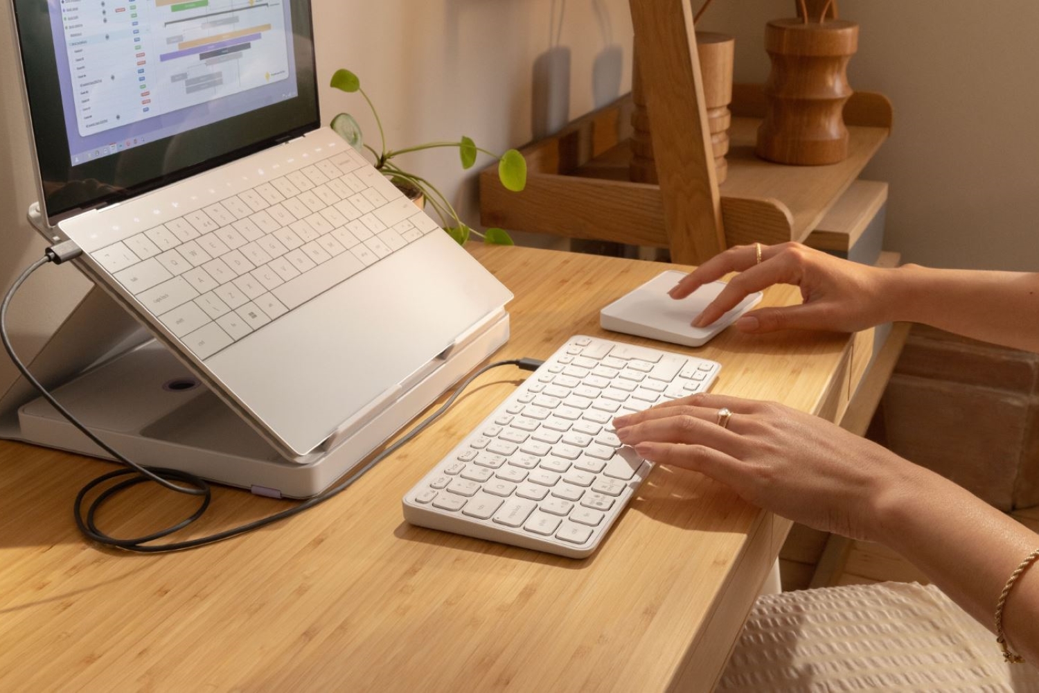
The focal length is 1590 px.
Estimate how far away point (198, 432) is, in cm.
127.5
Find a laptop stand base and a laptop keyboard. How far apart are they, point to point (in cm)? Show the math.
Laptop stand base: at (220, 435), depth ≈ 127.1 cm
Laptop keyboard: at (265, 249), depth ≈ 133.5 cm
Gap in the image plane ≈ 15.6 cm
Depth gap = 133.5 - 127.1 = 6.4 cm
Total distance = √(gap in the image plane² + depth gap²) = √(15.6² + 6.4²) = 16.9 cm
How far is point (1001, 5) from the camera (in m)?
2.49
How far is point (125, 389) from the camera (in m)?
1.33
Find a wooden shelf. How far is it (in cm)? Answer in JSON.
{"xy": [636, 209], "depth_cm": 198.8}
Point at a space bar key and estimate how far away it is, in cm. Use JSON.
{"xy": [317, 280], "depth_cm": 134.9}
